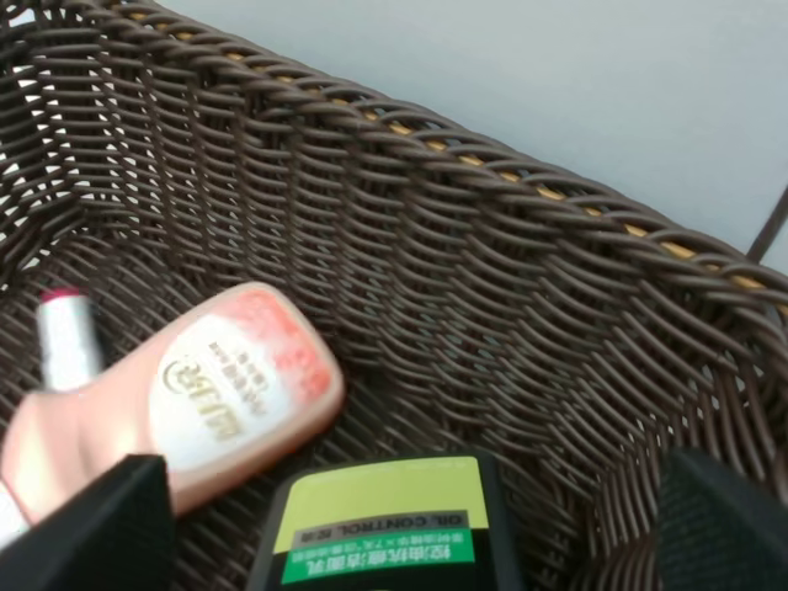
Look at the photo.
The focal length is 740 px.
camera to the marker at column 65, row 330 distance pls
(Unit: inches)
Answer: 10.3
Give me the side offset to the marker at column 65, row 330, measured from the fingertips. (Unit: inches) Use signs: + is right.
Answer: -4.7
